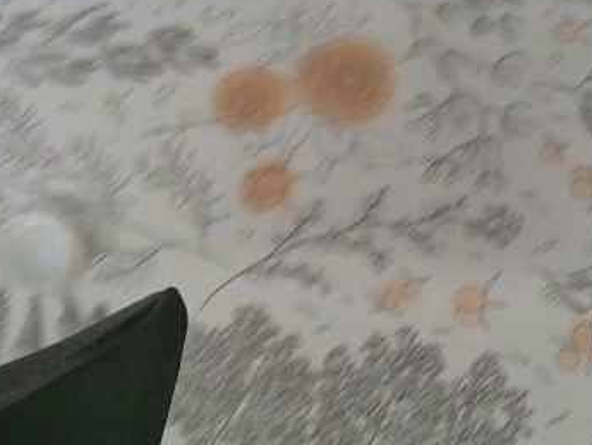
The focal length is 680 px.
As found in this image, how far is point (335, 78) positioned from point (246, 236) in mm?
76

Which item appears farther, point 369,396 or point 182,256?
point 182,256

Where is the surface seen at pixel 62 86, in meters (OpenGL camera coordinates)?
(-0.096, 0.056, -0.297)

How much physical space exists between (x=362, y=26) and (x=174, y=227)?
11.5 centimetres

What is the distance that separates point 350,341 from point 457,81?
0.380ft

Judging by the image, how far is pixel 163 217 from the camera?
0.279 metres

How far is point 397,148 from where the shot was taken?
27.4 centimetres

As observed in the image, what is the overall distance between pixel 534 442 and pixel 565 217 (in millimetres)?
88

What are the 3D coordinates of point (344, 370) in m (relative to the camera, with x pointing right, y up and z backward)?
(0.019, -0.056, -0.257)

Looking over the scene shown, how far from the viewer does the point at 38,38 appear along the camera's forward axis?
304mm

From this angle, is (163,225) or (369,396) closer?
(369,396)

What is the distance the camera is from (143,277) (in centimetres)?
27.5

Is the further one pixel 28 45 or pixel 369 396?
pixel 28 45

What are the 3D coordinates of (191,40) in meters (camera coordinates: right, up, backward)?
(-0.043, 0.077, -0.296)

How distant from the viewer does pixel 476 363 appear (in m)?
0.251

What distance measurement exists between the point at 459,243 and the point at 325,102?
81 mm

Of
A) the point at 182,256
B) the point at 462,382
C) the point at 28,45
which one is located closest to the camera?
the point at 462,382

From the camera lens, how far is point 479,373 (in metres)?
0.250

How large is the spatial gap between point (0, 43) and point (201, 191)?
0.361 feet

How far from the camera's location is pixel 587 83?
10.62 inches

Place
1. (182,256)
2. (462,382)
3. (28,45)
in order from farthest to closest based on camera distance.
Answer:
(28,45), (182,256), (462,382)

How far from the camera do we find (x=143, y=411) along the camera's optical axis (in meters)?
0.131

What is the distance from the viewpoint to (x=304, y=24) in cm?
29.1
